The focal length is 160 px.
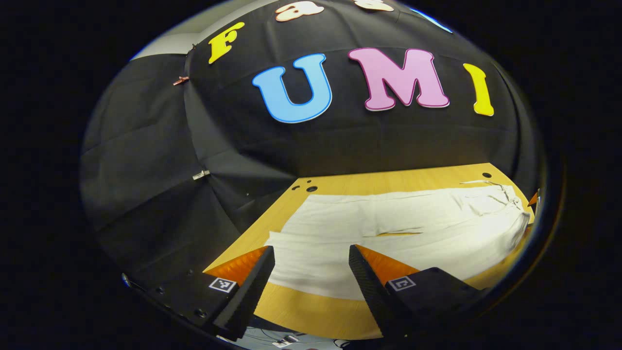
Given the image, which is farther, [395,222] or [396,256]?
[395,222]

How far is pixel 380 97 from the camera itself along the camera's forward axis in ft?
1.44

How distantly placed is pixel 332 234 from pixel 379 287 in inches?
13.85

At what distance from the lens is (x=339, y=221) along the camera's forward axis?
1.470ft

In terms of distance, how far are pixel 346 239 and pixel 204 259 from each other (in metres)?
0.84

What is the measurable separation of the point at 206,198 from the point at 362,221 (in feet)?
2.60

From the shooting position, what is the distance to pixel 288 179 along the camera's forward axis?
2.838ft

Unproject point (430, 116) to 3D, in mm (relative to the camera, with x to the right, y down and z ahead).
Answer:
(444, -262, 410)

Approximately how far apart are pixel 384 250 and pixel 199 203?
871mm

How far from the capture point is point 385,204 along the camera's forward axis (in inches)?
17.88

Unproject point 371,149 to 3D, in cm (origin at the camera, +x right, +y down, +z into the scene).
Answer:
(24.7, -13.3, 59.4)

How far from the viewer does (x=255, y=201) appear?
87.1 cm

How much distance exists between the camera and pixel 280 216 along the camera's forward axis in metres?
0.57

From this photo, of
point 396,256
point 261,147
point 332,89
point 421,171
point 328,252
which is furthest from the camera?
point 261,147

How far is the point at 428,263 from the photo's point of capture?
8.22 inches

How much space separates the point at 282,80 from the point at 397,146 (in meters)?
0.55

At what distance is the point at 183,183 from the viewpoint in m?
0.61

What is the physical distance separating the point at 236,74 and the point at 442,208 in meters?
1.02

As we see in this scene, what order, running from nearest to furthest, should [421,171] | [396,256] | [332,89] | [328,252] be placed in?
1. [396,256]
2. [328,252]
3. [332,89]
4. [421,171]

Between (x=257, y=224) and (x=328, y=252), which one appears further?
(x=257, y=224)

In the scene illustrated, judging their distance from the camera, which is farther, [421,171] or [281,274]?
[421,171]

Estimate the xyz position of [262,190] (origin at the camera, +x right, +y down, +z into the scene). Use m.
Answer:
(-0.282, 0.077, 0.868)

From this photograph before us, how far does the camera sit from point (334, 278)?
0.26 m
